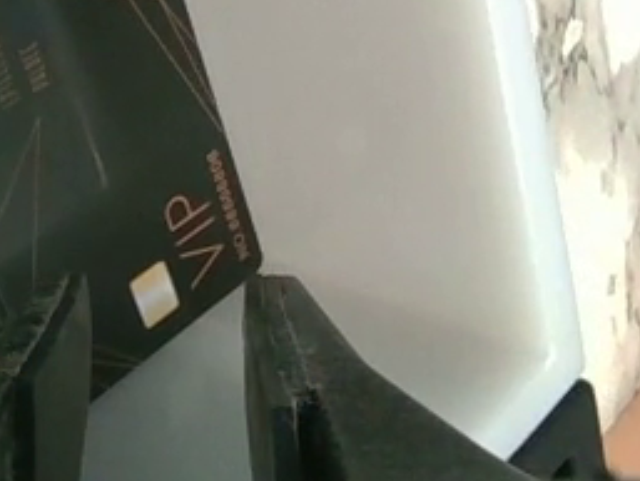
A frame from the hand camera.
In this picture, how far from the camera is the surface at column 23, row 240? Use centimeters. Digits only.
18.0
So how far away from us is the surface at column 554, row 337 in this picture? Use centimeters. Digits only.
18.2
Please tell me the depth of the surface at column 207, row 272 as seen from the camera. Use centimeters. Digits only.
21.3
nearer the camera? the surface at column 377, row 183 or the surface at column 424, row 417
surface at column 424, row 417
